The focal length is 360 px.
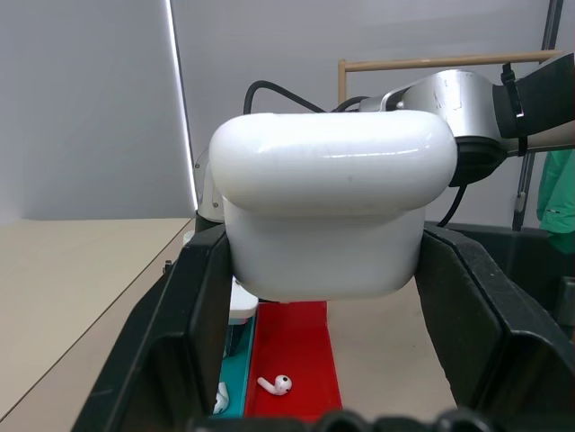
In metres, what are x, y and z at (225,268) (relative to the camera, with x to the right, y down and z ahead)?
(-0.016, 0.012, 0.089)

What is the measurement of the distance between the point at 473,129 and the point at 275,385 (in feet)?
0.791

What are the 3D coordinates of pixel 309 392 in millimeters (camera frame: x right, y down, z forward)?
(16, 135, 274)

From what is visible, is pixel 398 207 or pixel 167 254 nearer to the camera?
pixel 398 207

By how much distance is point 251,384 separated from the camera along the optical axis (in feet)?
0.859

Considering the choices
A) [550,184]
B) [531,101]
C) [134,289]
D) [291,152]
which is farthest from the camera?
[550,184]

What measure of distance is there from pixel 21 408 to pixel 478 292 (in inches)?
14.33

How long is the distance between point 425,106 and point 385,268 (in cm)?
21.1

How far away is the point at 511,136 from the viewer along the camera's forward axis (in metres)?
0.257

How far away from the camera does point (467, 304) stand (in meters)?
0.067

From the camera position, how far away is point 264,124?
75 millimetres

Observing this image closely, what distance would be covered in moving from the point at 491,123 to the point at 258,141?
0.243 m

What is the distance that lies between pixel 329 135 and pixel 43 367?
0.381 meters

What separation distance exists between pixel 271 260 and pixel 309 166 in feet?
0.095

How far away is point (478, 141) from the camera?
0.823 feet

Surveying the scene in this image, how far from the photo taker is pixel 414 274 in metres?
0.097

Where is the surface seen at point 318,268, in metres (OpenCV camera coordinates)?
(0.008, 0.013, 0.091)

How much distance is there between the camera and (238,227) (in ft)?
0.285

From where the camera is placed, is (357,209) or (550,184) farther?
(550,184)

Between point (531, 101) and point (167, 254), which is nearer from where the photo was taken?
point (531, 101)

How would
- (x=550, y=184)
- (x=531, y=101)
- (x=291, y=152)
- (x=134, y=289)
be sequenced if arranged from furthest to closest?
(x=550, y=184) → (x=134, y=289) → (x=531, y=101) → (x=291, y=152)

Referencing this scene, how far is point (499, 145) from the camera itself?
258mm

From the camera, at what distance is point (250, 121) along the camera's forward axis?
7.6cm
